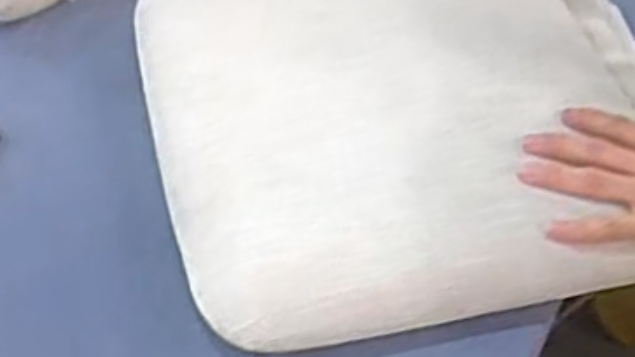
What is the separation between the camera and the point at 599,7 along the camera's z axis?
1.090 m

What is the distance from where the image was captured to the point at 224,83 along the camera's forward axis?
923mm

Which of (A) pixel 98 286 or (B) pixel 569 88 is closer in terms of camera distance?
(A) pixel 98 286

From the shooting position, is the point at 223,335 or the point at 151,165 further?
the point at 151,165

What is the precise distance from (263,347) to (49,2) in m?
0.534

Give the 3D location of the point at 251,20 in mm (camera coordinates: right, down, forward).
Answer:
(-59, -141, 981)

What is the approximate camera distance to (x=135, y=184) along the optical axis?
0.892 metres

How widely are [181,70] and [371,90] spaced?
0.177m

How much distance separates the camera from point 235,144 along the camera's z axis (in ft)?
2.812

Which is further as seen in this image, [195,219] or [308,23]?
[308,23]

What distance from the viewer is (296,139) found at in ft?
2.752

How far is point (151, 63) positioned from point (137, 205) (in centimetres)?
16.2

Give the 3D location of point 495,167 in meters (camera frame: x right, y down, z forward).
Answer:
(0.138, -0.009, 0.839)

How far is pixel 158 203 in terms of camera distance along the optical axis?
86.6cm

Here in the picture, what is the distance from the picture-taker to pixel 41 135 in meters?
0.962

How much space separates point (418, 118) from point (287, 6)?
19.1 centimetres

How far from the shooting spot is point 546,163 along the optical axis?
81.1cm

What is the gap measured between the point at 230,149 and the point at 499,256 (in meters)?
0.228

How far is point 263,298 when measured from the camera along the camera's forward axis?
760mm

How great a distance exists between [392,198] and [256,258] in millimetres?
112

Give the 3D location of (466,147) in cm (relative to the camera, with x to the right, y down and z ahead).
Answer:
(11.6, -2.4, 85.1)
